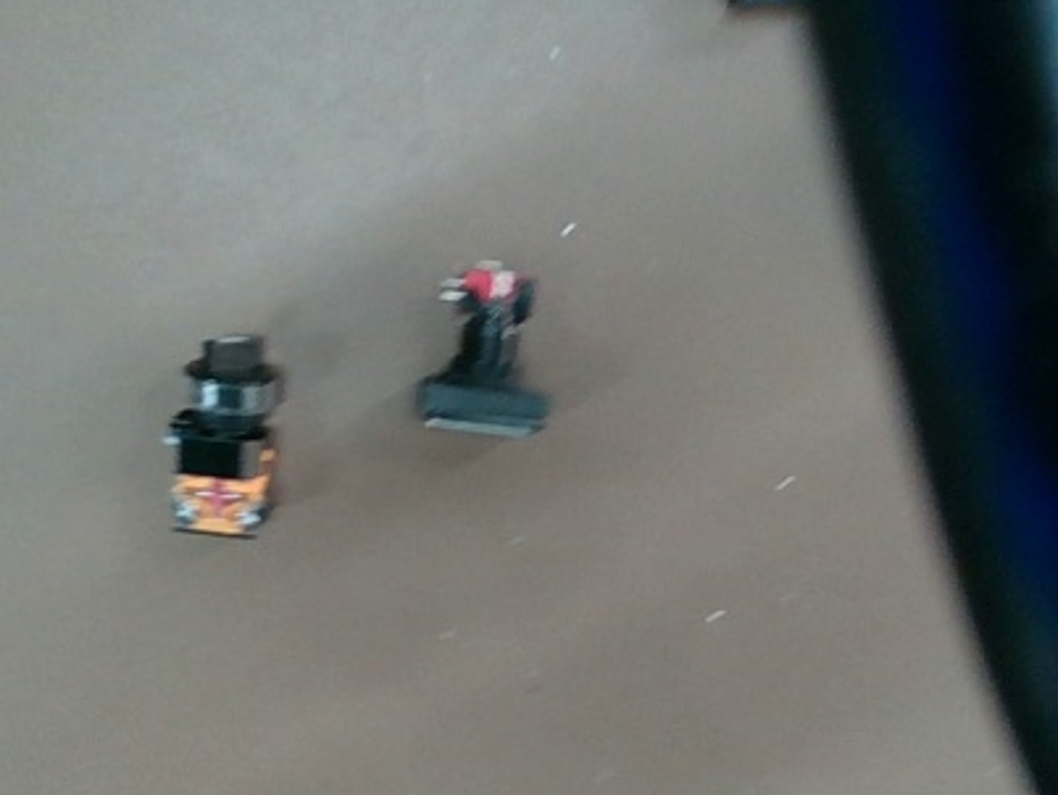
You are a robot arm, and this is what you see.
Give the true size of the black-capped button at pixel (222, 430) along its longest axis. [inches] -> About 3.1 in.
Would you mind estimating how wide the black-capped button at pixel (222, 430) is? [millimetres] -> Maybe 42 mm.
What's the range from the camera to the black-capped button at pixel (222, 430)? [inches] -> It's about 15.7 in away.
